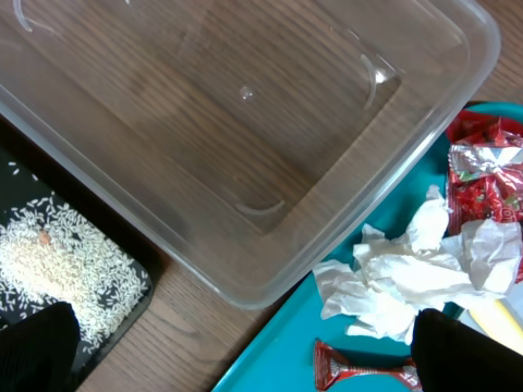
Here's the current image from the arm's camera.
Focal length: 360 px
Operator: I need the image direction: is the white tissue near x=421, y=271 up or down from the red foil wrapper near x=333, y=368 in this shot?
Robot: up
Operator: If the gripper were moved 300 millimeters forward, would its fingertips pass beyond the white tissue?
Robot: yes
Operator: Tell me whether the red foil wrapper is left or right of the white tissue in the image.
Robot: left
